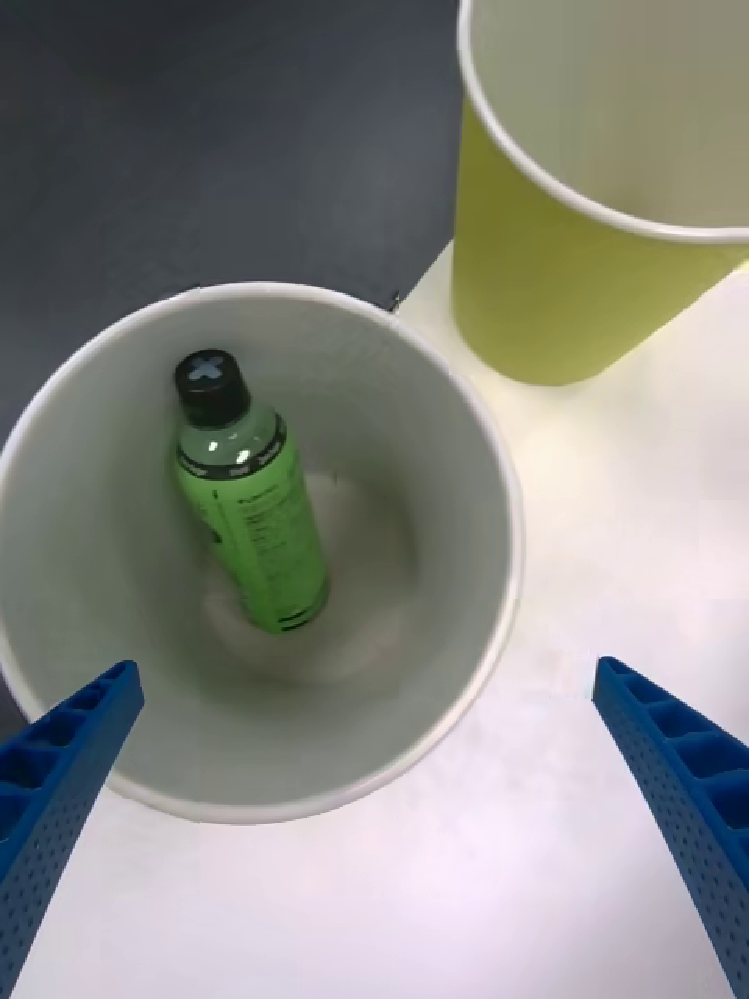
The width of the plastic bottle is 5.8 cm.
The scene depth at the black cap is 26.6 cm.
From the image, the width of the black cap is estimated at 2.8 cm.
The camera is separated from the plastic bottle by 29.0 cm.
